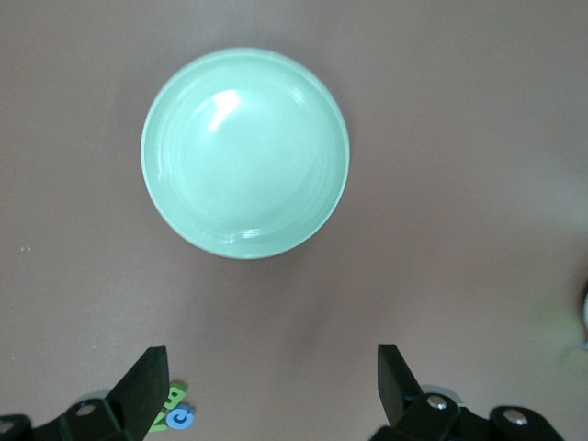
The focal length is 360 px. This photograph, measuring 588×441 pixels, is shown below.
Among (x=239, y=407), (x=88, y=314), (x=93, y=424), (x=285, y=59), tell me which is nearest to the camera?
(x=93, y=424)

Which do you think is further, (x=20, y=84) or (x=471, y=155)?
(x=471, y=155)

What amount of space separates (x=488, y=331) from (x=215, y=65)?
1.523ft

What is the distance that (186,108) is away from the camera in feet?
1.112

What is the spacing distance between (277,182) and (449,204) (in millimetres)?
203

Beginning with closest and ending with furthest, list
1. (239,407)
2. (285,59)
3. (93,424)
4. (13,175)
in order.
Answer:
(93,424)
(285,59)
(13,175)
(239,407)

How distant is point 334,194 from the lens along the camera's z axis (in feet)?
1.200

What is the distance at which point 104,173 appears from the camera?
0.350m

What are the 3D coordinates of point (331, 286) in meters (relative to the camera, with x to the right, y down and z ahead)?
(0.041, 0.076, 0.421)

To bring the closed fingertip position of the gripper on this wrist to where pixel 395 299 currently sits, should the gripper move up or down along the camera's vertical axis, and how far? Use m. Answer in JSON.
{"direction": "down", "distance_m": 0.035}

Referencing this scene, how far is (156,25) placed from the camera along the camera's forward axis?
12.60 inches

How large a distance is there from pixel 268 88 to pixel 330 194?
121mm

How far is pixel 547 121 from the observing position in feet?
1.302

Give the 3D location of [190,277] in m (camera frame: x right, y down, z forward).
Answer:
(-0.117, 0.061, 0.394)

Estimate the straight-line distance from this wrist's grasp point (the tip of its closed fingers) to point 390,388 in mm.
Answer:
59

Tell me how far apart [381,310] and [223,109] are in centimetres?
29.7

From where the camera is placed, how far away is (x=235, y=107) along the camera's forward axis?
0.346m

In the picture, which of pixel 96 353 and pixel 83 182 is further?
pixel 96 353

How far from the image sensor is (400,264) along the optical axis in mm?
424

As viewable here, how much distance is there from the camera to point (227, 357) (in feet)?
1.411

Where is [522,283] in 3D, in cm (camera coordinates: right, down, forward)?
(29.3, 8.0, 45.7)

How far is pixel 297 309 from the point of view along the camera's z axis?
42.3 cm

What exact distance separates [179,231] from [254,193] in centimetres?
8.4

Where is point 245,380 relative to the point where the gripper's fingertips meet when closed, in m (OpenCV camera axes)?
(-0.052, 0.139, 0.280)

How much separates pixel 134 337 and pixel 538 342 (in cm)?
53.1

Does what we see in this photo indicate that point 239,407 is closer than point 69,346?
No

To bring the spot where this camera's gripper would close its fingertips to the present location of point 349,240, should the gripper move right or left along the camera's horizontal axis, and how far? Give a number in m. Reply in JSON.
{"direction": "right", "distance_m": 0.072}
